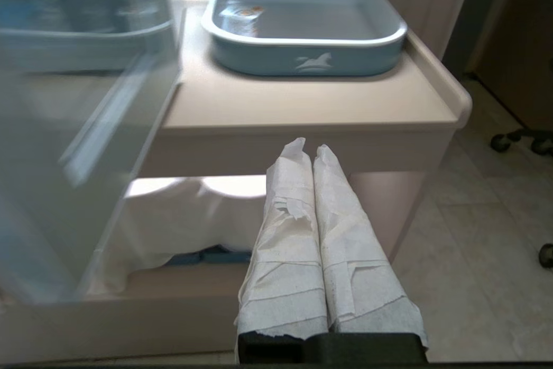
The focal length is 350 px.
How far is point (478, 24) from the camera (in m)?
2.066
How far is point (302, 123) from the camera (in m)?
0.478
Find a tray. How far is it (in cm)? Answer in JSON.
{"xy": [297, 51], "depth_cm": 53.8}
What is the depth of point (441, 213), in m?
1.540
